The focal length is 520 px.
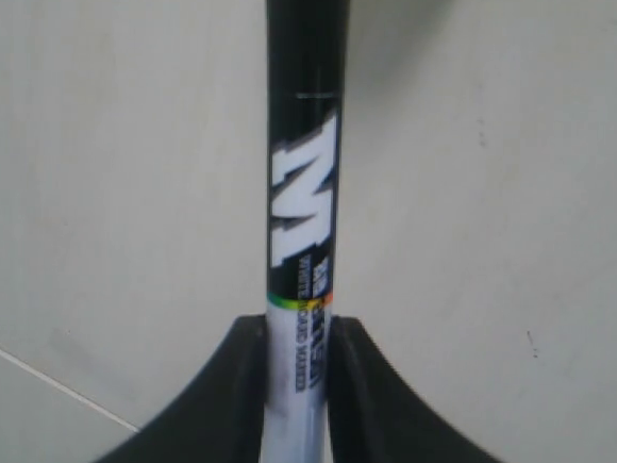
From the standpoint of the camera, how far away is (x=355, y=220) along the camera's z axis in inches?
11.34

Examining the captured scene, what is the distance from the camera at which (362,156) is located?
10.61 inches

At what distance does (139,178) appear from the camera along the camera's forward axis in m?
0.33

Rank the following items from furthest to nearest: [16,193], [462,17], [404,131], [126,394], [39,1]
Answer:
[126,394]
[16,193]
[39,1]
[404,131]
[462,17]

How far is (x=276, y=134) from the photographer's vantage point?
0.09m

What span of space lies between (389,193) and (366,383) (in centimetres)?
19.3

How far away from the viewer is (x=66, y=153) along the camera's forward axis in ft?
1.11

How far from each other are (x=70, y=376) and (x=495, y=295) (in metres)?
0.36

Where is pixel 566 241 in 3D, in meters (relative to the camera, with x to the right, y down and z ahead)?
(0.122, 0.004, 0.254)

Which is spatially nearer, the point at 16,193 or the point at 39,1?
the point at 39,1

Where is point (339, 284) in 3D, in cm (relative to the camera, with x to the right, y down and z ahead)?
(1.9, 3.1, 31.1)

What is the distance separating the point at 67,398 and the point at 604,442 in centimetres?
42.2

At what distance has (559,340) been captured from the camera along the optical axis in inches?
11.00

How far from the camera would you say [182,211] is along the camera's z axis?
32.8 centimetres

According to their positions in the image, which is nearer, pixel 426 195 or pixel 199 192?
pixel 426 195

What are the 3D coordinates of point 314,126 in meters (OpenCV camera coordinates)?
(0.001, -0.018, 0.088)

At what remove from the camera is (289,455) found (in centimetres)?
11.6

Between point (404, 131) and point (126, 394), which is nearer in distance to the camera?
point (404, 131)

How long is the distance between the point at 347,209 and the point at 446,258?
58 mm

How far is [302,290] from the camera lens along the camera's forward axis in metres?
0.10

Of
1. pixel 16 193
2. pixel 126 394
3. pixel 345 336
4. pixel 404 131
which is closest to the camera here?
pixel 345 336

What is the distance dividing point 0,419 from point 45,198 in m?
0.31

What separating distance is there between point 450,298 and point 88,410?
352mm
